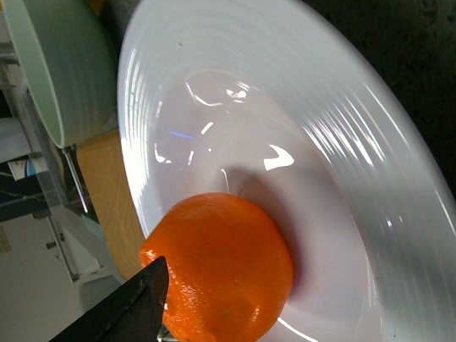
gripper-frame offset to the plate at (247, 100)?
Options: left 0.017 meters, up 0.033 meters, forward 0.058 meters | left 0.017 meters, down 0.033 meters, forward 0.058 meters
left 0.017 meters, up 0.033 meters, forward 0.058 meters
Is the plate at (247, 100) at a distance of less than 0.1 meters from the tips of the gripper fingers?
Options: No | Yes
Yes
